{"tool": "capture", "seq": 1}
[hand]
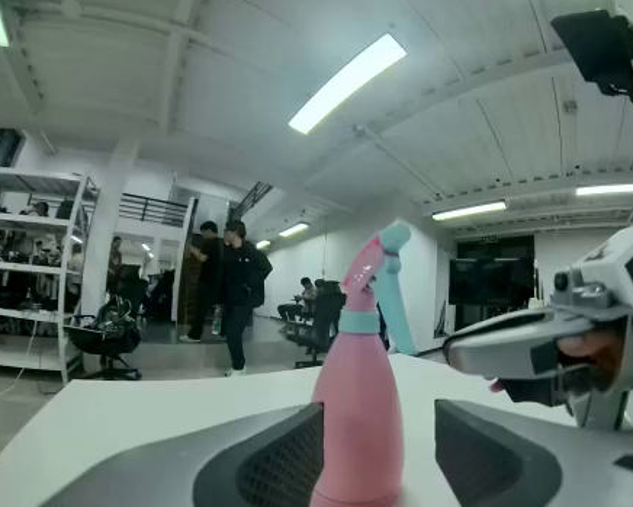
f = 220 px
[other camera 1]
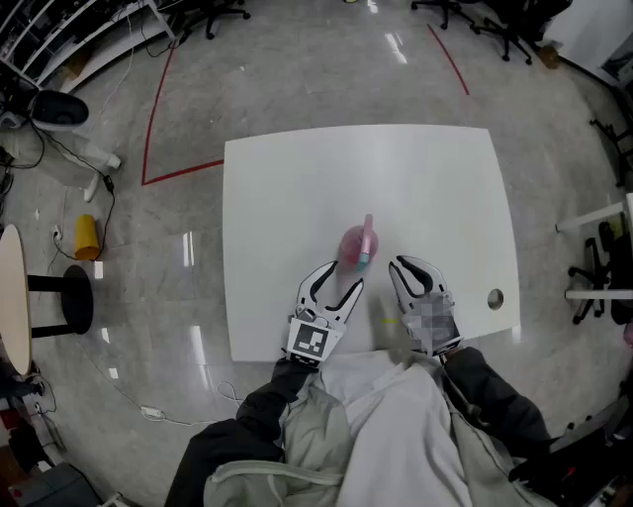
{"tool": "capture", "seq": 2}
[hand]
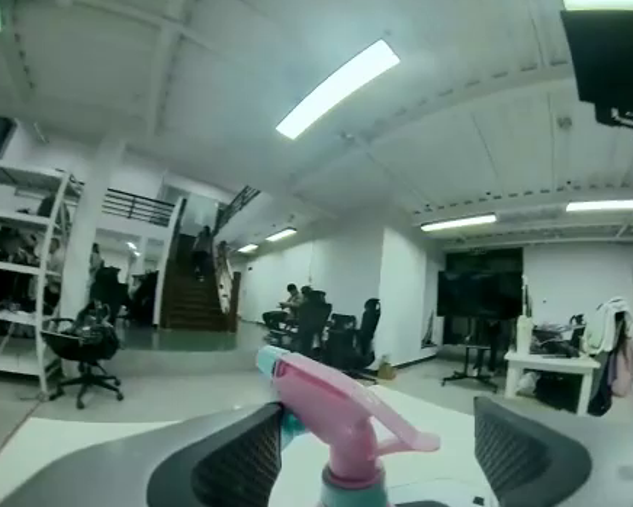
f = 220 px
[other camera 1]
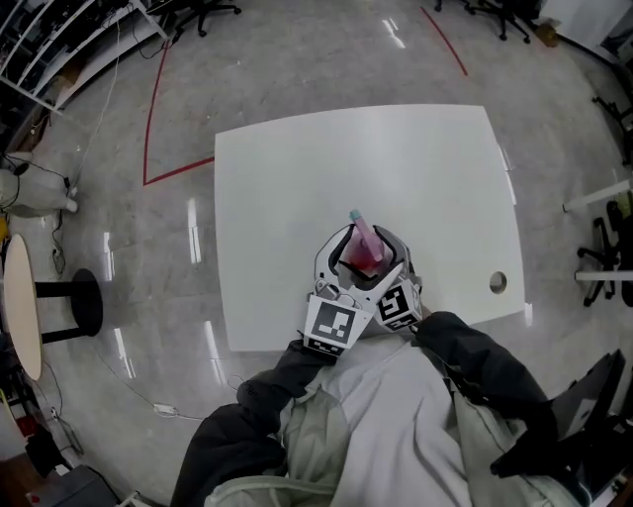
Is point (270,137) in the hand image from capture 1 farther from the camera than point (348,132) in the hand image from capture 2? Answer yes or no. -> Yes
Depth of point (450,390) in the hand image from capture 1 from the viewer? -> About 36 centimeters
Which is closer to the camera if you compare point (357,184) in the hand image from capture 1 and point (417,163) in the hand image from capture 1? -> Point (417,163) in the hand image from capture 1
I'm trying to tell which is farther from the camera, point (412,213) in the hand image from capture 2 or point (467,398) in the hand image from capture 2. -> Point (412,213) in the hand image from capture 2
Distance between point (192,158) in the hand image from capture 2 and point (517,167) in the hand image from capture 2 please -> About 432 centimeters
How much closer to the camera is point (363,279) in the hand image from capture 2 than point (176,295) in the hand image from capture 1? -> 60 centimeters
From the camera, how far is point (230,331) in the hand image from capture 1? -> About 215 centimeters
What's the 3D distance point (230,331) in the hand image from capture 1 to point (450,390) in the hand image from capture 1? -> About 220 centimeters
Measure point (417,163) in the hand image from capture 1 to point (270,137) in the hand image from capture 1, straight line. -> About 190 centimeters
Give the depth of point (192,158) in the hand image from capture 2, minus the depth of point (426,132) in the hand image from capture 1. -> 107 centimeters
